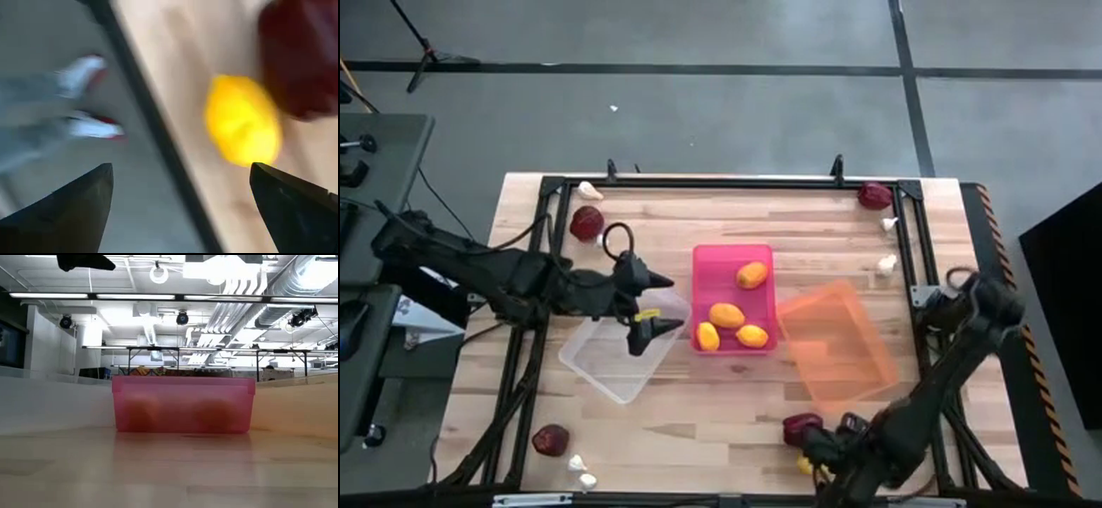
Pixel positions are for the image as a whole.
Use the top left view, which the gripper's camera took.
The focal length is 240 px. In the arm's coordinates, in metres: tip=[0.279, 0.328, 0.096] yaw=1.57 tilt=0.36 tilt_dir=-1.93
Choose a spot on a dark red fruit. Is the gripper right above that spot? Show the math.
Dark red fruit: at (324, 55)
Going straight down, the gripper lands at: (209, 140)
Gap right in the image ≈ 0.058 m
Gap up in the image ≈ 0.053 m
Image right, in the arm's axes = (cos(yaw), sin(yaw)) = (cos(1.57), sin(1.57)) = (0.001, 1.000)
Image up, in the arm's axes = (-sin(yaw), cos(yaw)) = (-1.000, 0.001)
Move = gap right × image right + gap up × image up = 0.058 × (0.001, 1.000) + 0.053 × (-1.000, 0.001) = (-0.053, 0.058) m
Target = tip + move = (0.279, 0.328) + (-0.053, 0.058) = (0.226, 0.386) m
Length of the move = √((-0.053)² + 0.058²) = 0.079 m
Lined up (within 0.02 m)? 0.079 ≥ 0.02, so no
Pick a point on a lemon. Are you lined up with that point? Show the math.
Lemon: at (241, 121)
Going straight down, the gripper lands at: (209, 140)
Gap right in the image ≈ 0.021 m
Gap up in the image ≈ 0.015 m
Image right, in the arm's axes = (cos(yaw), sin(yaw)) = (cos(1.57), sin(1.57)) = (0.001, 1.000)
Image up, in the arm's axes = (-sin(yaw), cos(yaw)) = (-1.000, 0.001)
Move = gap right × image right + gap up × image up = 0.021 × (0.001, 1.000) + 0.015 × (-1.000, 0.001) = (-0.015, 0.021) m
Target = tip + move = (0.279, 0.328) + (-0.015, 0.021) = (0.264, 0.349) m
Length of the move = √((-0.015)² + 0.021²) = 0.026 m
Lined up (within 0.02 m)? 0.026 ≥ 0.02, so no
